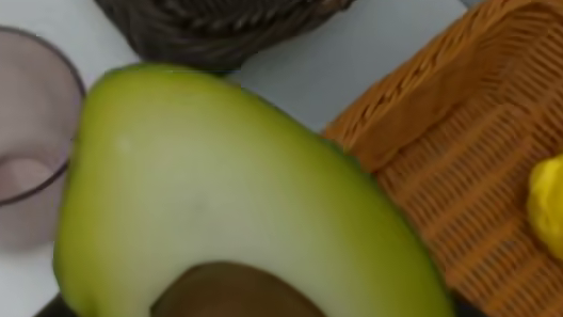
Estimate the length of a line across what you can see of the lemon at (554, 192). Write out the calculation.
Real size ≈ 5.2 cm
Opposite edges: (554, 157), (554, 255)
Apparent size = 255 - 157 = 98 px
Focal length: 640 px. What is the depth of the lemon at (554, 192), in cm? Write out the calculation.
Distance from the camera = focal length · real size / apparent size = 640 · 5.2 / 98 = 34.0 cm
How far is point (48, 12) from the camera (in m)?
0.357
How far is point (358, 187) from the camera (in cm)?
9.2
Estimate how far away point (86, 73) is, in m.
0.350
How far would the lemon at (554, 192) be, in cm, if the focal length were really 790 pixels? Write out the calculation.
Distance from the camera = focal length · real size / apparent size = 790 · 5.2 / 98 = 41.9 cm
